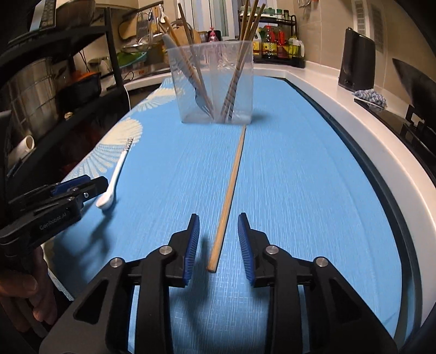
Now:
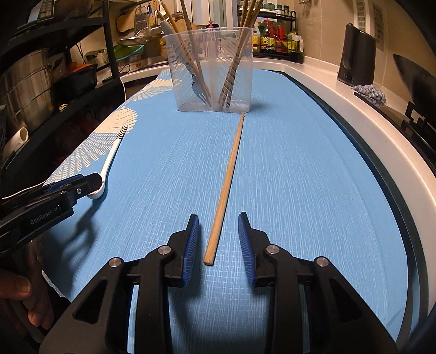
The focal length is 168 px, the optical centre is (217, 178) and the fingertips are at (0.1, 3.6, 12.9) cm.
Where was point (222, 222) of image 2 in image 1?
[224, 235]
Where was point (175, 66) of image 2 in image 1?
[178, 73]
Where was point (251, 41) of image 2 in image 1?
[251, 52]
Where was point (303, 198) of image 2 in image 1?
[299, 210]
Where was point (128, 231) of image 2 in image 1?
[138, 242]
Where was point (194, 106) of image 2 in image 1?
[197, 118]
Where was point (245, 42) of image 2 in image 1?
[246, 54]
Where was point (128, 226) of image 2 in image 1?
[138, 237]
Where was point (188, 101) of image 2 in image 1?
[191, 113]
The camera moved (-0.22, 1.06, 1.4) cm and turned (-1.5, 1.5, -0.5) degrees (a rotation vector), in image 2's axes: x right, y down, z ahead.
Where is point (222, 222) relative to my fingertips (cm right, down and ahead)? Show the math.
Same point in image 1: (224, 235)
Lens distortion: small
With the camera's turn undone = (224, 235) rotated by (1.5, -1.5, 0.5) degrees = (219, 230)
Shift in y = 230 - 222 = 8 px, too small to triangulate
Estimated depth ~ 12.9 cm
Right of the camera = (x - centre x) * depth / focal length = (222 - 217) * 12.9 / 168 = 0.4 cm
Down from the camera = (y - centre y) * depth / focal length = (222 - 178) * 12.9 / 168 = 3.4 cm
From the fingertips = (right, down, depth) - fingertips = (0.4, 3.4, 12.9) - (0.1, 3.6, 12.9) = (0.3, -0.2, 0.0) cm
Would closing now pinch that exact spot? yes
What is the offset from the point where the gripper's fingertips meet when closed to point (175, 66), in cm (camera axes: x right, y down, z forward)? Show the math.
Same point in image 1: (178, 73)
Lens distortion: too large to triangulate
Estimated depth ~ 24.0 cm
Right of the camera ~ -7.3 cm
Down from the camera ~ -19.6 cm
From the fingertips = (right, down, depth) - fingertips = (-7.3, -19.6, 24.0) - (0.1, 3.6, 12.9) = (-7.4, -23.2, 11.1) cm
Would closing now pinch that exact spot? no
